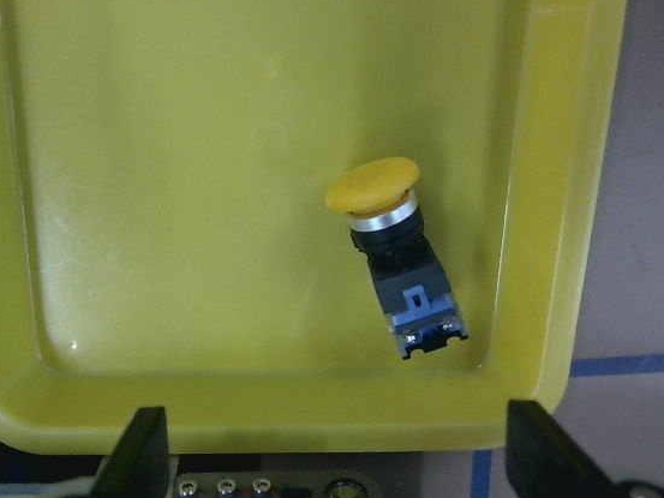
Would the yellow tray @ 162,91 have to shift to the right or to the left to be centred horizontally in the shot?

right

Would the yellow-capped button have to move left to line up with the gripper?

yes

Going by the picture alone, is the yellow-capped button up or down from the yellow tray @ 162,91? One word.

down

Along the gripper's pointing axis, does a displacement of 10cm bring the fingertips beyond the plane level with the yellow-capped button?

yes

If the gripper moves 10cm forward, will its fingertips undershoot the yellow tray @ 162,91?

no

